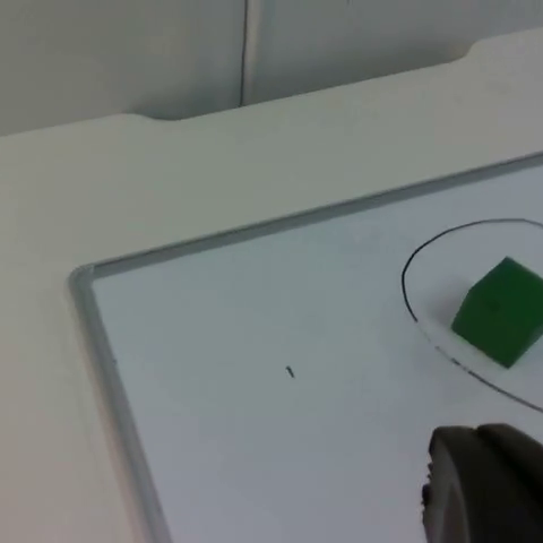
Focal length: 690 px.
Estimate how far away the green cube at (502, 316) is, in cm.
49.2
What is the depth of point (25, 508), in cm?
44.3
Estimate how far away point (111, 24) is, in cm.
65.2
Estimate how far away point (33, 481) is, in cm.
45.5
